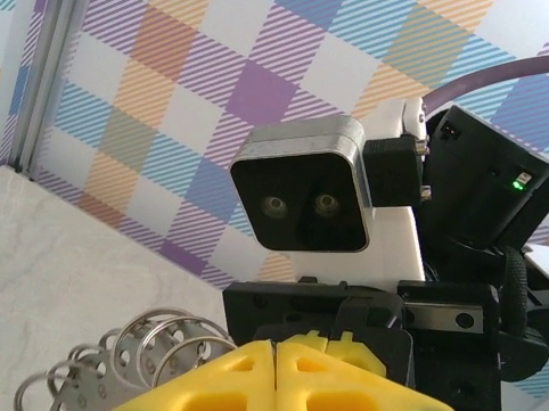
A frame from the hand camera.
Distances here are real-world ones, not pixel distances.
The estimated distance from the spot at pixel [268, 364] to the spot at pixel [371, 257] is 3.9 in.
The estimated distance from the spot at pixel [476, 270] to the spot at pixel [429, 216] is 1.5 in.
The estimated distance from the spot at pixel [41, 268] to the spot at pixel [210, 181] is 11.3 in.
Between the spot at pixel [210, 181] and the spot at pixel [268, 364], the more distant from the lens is the spot at pixel [210, 181].
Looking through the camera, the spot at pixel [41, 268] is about 23.6 in away.
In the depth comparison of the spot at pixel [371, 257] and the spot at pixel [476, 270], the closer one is the spot at pixel [371, 257].
